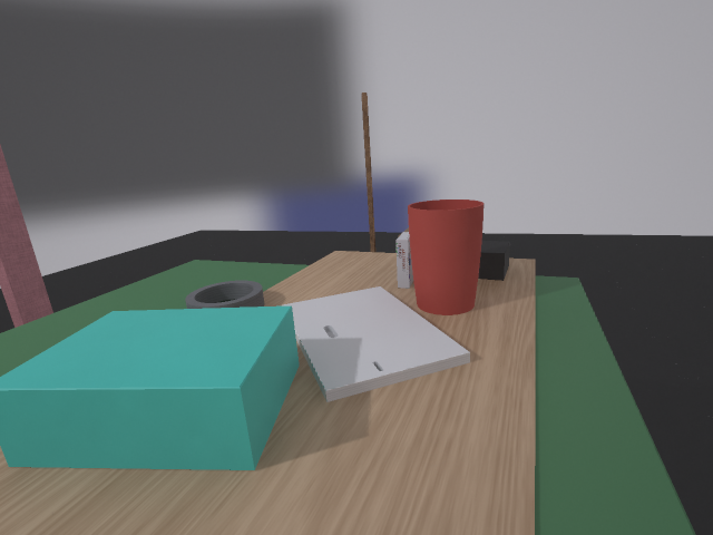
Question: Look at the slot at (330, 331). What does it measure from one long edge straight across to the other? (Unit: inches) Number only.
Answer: 0.4

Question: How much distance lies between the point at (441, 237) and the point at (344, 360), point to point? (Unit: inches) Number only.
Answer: 6.8

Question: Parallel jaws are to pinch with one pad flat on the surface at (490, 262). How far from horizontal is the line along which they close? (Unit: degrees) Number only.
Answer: 0

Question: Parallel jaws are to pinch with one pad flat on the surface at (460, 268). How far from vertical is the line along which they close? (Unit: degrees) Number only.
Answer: 86

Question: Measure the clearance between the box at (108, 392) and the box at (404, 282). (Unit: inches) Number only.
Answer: 9.0

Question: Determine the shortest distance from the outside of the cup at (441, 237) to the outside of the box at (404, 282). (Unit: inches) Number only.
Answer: 1.2

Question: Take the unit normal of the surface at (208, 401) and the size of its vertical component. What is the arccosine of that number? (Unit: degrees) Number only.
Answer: 90

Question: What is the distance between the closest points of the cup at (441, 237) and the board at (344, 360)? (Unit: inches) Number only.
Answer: 0.8

